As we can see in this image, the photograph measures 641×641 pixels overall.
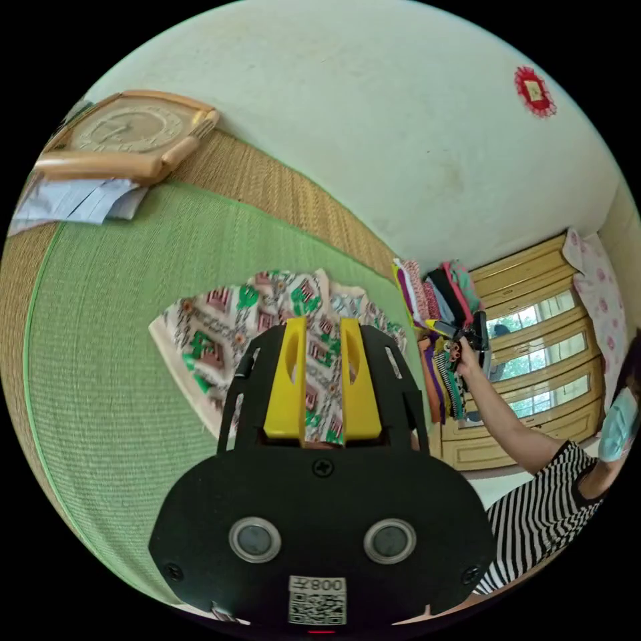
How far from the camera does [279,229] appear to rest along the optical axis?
41.4 cm

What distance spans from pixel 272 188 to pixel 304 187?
0.202m

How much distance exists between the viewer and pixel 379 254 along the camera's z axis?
0.952m

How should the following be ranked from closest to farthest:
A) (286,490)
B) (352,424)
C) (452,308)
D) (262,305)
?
(286,490)
(352,424)
(262,305)
(452,308)

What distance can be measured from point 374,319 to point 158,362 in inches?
22.83

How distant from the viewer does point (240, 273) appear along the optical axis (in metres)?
0.301

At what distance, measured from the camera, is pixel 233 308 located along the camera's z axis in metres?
0.269

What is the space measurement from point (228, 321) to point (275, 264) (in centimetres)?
16.8

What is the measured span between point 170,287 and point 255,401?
248 mm

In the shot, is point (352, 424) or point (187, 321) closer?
point (352, 424)

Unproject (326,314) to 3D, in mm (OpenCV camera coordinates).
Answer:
(3, -28, 426)

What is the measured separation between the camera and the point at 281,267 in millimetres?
379

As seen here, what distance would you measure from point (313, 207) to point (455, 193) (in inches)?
33.97

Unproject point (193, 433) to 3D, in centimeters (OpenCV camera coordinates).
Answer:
(-16.4, 13.3, 17.6)

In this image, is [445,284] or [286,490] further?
[445,284]

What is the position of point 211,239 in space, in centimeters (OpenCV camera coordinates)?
(-20.0, -15.3, 27.4)

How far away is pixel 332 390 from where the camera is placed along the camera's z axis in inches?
14.46

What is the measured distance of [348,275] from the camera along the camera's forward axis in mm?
589

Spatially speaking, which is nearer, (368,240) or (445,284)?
(368,240)

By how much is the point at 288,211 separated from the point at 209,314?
0.387 metres

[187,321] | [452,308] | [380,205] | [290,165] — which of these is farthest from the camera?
[452,308]

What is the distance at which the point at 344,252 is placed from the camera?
0.627 metres

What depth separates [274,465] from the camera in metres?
0.047
